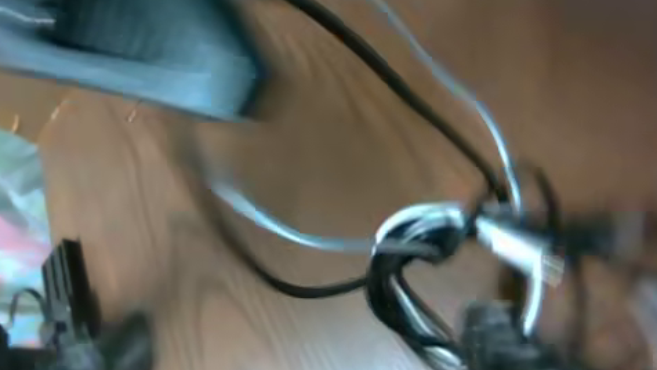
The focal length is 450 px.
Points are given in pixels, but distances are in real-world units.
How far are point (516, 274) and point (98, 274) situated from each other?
492mm

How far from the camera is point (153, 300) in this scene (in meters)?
0.466

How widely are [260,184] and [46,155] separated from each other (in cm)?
57.7

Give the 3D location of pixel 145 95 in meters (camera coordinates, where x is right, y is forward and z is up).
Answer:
(-0.047, 0.111, 0.023)

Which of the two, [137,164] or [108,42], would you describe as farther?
[137,164]

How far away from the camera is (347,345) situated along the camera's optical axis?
1.061ft

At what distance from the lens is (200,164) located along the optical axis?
498 millimetres

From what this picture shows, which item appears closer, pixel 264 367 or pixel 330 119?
pixel 264 367

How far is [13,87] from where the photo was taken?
771 millimetres

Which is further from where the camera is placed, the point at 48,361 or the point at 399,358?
the point at 48,361

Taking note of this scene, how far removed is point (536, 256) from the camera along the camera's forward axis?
0.896ft

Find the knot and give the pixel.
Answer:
(424,228)

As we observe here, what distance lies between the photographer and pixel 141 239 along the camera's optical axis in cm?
51.8

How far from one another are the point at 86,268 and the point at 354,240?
0.409m

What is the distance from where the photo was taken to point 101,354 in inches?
2.99

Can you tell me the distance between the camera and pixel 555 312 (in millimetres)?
259

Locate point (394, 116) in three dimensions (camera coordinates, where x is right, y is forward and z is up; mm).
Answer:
(52, 369, 55)

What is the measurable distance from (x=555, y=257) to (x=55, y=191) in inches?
28.72
